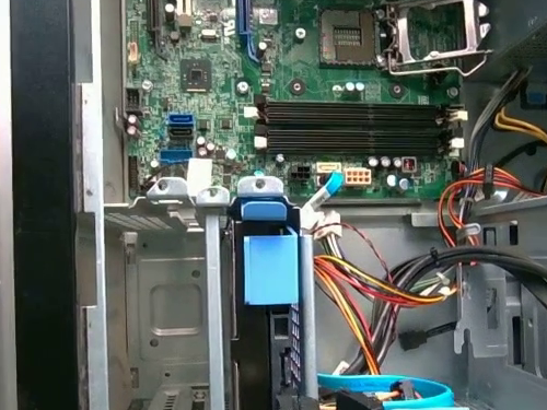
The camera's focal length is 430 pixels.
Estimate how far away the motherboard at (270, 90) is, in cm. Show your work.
Actual span ≈ 23.9 cm
Edge pixels: (125, 90), (458, 90)
Span in the image = 458 − 125 = 333 px
Depth = focal length × actual span ÷ span in the image = 430 × 23.9 ÷ 333 = 30.9 cm
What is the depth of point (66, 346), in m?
0.14
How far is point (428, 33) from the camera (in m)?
0.32
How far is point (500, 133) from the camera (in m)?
0.33
